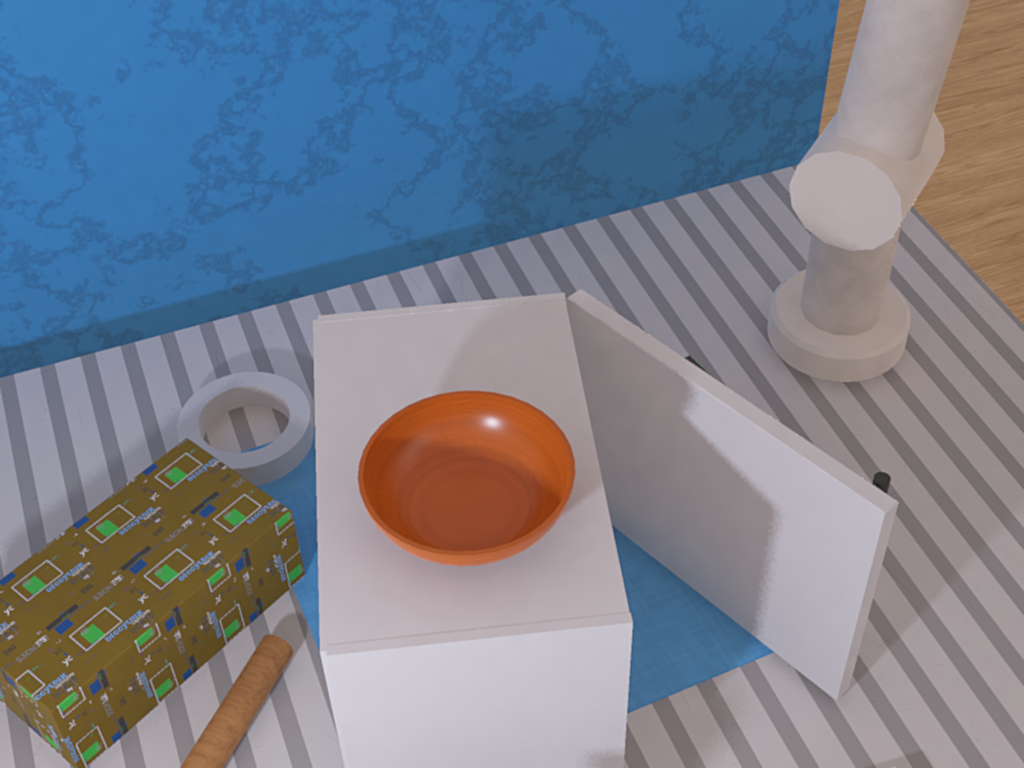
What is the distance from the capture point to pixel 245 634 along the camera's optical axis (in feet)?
3.47

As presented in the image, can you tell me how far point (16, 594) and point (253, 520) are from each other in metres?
0.17

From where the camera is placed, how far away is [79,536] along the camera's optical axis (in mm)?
1023

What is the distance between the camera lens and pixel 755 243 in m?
1.36

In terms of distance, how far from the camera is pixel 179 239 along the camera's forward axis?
1.34m

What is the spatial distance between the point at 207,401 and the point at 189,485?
5.94 inches

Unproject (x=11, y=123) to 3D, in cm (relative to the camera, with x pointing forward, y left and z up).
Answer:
(119.4, 42.1, 21.9)

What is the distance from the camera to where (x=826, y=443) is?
1177 millimetres

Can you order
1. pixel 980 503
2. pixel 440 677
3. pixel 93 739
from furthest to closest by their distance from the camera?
1. pixel 980 503
2. pixel 93 739
3. pixel 440 677

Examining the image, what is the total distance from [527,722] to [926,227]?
2.391 feet

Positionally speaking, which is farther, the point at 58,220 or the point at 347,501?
the point at 58,220

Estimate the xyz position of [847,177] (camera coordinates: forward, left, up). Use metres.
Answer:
(1.086, -0.256, 0.158)

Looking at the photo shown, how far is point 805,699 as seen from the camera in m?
1.01

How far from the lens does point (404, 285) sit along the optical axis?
132.7 centimetres

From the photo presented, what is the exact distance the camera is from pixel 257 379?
1208 millimetres

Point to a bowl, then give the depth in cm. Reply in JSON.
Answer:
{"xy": [466, 477], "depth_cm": 87.5}

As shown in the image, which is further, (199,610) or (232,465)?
(232,465)

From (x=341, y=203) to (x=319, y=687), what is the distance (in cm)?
52.9
